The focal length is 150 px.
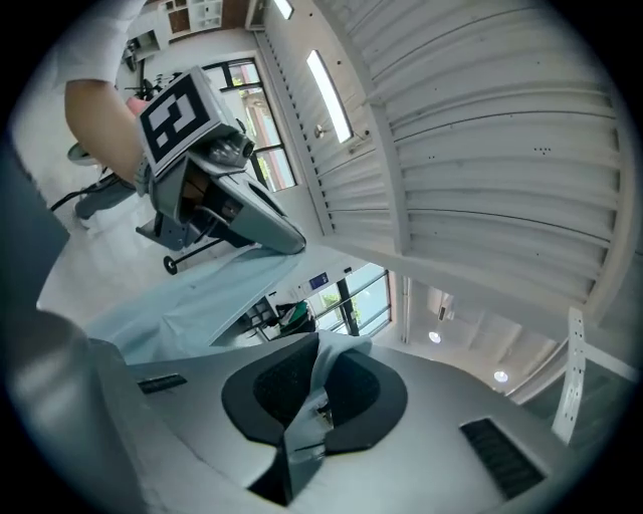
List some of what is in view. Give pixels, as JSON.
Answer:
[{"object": "fabric", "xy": [315, 387]}]

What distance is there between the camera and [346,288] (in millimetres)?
4221

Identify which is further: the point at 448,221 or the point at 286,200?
the point at 286,200

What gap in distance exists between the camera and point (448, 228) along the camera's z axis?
46.24 inches

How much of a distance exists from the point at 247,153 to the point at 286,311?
3.40 meters

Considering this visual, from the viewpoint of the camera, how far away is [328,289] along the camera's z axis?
4041mm

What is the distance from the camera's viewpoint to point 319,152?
2346 millimetres

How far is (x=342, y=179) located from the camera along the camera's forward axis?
2240 mm

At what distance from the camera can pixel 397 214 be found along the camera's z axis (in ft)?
4.70

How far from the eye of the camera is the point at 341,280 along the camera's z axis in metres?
4.06

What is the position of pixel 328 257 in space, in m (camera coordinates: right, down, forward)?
(0.160, 0.048, 3.484)

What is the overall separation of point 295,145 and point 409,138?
86.05 inches

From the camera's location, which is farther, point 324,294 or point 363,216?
point 324,294

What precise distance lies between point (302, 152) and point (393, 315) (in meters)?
6.34

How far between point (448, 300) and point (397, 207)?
13.412 ft

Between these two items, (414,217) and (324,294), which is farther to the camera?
(324,294)

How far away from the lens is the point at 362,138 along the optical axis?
4.943 ft

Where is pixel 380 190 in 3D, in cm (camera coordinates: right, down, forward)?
(72.8, -80.3, 171.4)
